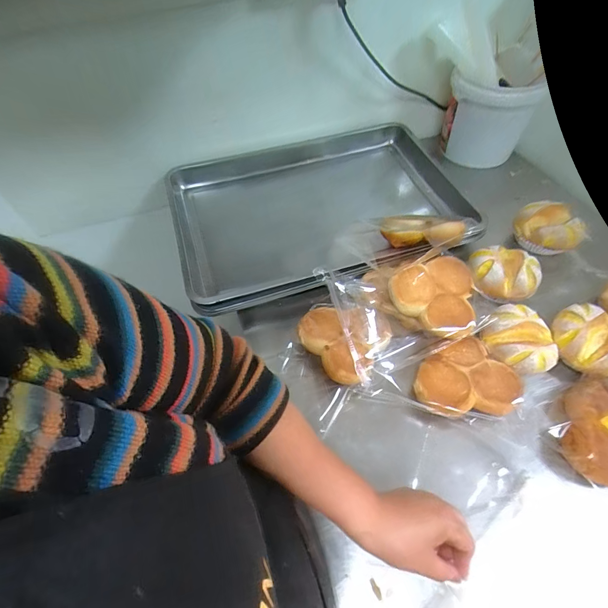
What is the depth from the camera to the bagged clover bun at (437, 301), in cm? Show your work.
Edges: (388, 290), (473, 290)
True size across the view: about 14.0 cm
Apparent size = 473 - 388 = 85 px
Focal length: about 350 px
Depth = focal length * true size / apparent size = 350 * 14.0 / 85 = 57.6 cm
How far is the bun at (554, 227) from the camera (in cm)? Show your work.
Edges: (512, 227), (586, 227)
True size across the view: about 14.7 cm
Apparent size = 586 - 512 = 74 px
Depth = focal length * true size / apparent size = 350 * 14.7 / 74 = 69.5 cm
